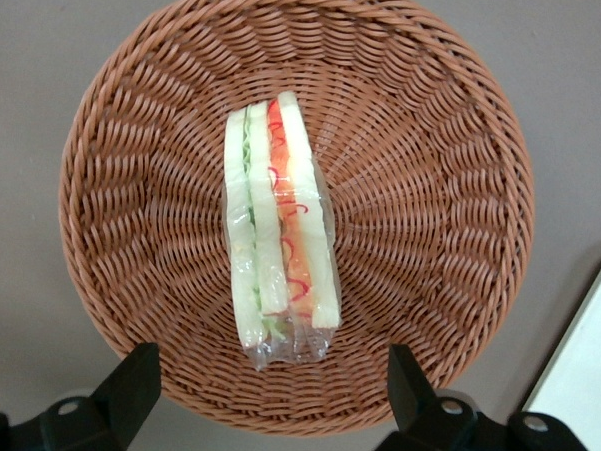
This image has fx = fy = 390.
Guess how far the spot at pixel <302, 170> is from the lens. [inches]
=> 8.1 inches
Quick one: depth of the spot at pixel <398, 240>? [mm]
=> 280 millimeters
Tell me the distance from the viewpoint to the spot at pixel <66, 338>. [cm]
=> 32.4 centimeters
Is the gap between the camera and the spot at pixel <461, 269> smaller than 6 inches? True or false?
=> False
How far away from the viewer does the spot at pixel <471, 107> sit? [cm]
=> 22.2 centimeters
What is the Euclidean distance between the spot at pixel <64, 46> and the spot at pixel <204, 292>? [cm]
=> 20.1 centimeters
